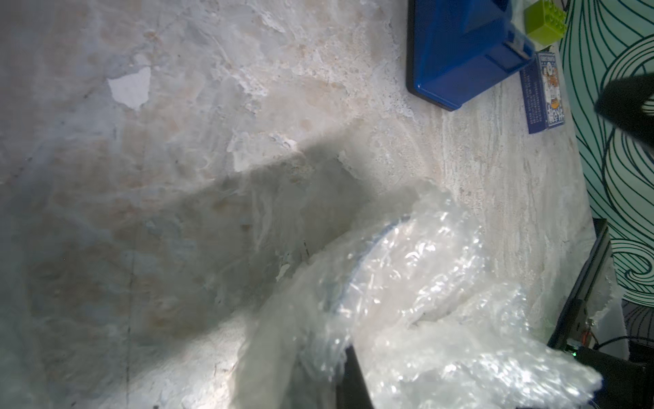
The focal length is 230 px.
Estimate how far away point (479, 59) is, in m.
0.160
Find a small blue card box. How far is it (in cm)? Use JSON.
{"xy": [543, 91], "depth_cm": 29.1}
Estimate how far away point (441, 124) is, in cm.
21.8
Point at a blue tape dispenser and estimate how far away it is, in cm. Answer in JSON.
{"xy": [460, 52], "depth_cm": 16.6}
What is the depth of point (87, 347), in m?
0.098
